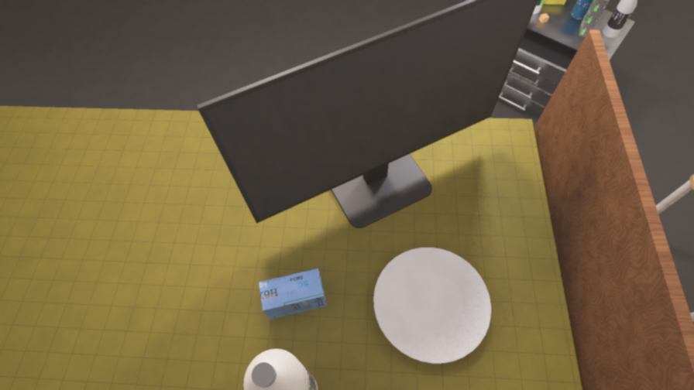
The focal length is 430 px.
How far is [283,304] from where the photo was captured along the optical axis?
0.840 meters

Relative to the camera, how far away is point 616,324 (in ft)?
2.482

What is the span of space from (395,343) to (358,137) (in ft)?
1.349

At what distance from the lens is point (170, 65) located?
7.783 ft

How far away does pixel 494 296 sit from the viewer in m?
0.911

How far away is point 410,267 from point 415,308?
0.288 feet

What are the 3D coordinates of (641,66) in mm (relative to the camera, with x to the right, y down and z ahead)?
(1544, -671, 2256)

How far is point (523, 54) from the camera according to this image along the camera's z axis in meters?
1.766

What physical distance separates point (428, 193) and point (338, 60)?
0.478 m

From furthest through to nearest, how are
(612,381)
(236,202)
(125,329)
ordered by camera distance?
(236,202) > (125,329) > (612,381)

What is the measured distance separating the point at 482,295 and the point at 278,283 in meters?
0.419

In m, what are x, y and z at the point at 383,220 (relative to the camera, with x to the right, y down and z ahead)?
(0.084, 0.060, 1.004)

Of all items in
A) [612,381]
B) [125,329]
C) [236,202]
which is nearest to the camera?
[612,381]

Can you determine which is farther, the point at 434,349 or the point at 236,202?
the point at 236,202

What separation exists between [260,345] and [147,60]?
2070 mm

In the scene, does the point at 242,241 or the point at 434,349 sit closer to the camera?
the point at 434,349

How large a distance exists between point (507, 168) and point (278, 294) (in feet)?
2.064

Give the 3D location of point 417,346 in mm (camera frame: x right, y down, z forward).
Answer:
(139, 301, 855)

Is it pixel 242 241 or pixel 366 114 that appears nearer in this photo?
pixel 366 114

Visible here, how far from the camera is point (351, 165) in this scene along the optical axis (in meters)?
0.905

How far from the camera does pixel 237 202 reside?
1.040 m

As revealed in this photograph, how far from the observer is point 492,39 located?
0.781 m

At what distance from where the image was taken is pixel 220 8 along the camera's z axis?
2589 mm
